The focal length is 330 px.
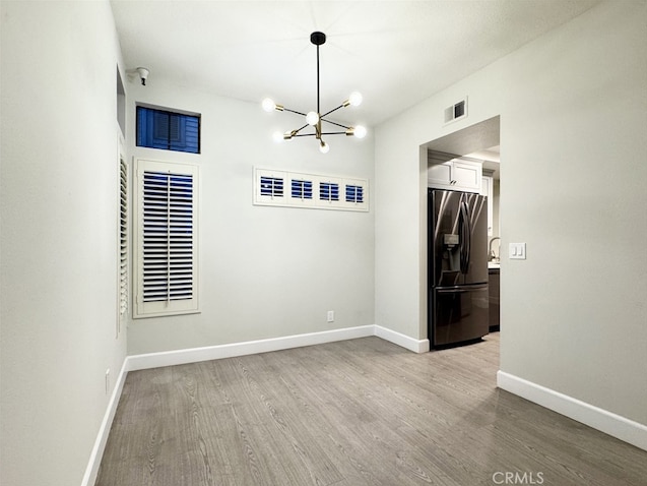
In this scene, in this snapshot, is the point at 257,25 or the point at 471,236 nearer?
the point at 257,25

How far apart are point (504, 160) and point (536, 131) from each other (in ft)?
1.04

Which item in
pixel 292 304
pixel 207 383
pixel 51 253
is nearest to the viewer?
pixel 51 253

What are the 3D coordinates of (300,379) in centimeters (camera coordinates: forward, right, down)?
(293, -21, 123)

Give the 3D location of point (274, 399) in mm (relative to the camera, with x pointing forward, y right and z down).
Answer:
(2565, -384, 1228)

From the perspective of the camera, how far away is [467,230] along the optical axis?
4.00 meters

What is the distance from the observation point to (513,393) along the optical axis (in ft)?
8.68

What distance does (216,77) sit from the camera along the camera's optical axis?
3.15 meters

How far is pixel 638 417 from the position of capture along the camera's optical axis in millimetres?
1958

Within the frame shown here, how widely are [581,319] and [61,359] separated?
9.61 ft

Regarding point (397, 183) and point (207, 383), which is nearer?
point (207, 383)

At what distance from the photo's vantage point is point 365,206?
4343 mm

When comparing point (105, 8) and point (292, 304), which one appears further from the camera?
point (292, 304)

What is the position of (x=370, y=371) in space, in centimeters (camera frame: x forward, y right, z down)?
(313, 45, 124)

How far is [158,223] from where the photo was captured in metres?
3.19

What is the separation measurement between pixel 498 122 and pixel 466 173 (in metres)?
1.34

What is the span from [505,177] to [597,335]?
52.9 inches

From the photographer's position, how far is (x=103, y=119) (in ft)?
6.45

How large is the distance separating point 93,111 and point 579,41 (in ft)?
10.3

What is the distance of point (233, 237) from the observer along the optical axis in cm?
353

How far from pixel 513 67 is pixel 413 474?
3.04 metres

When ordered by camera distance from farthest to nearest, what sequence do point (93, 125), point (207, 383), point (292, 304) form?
point (292, 304)
point (207, 383)
point (93, 125)

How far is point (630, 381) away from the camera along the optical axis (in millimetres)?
1994
